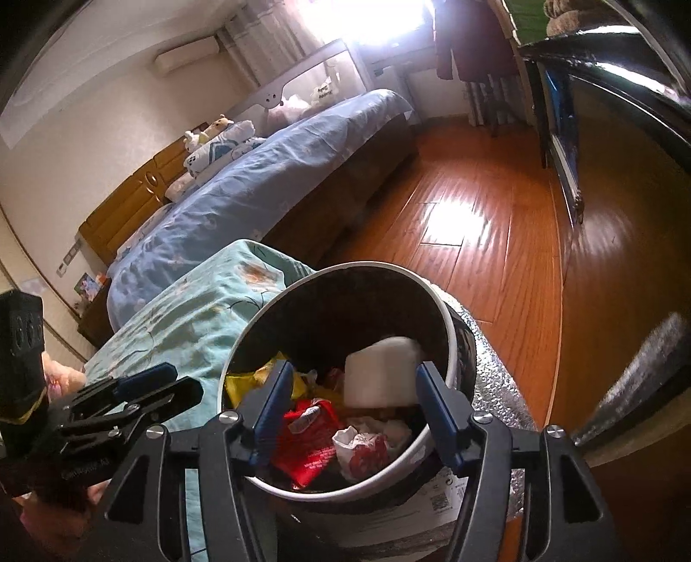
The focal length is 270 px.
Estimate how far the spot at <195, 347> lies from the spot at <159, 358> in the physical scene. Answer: About 8.7 cm.
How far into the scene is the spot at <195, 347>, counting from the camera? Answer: About 23.7 cm.
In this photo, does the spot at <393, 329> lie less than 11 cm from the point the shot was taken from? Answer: No.
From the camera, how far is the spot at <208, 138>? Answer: About 145.0 cm.
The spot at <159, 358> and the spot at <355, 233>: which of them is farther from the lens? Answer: The spot at <355, 233>.
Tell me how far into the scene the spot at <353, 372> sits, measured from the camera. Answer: About 22.0 cm.
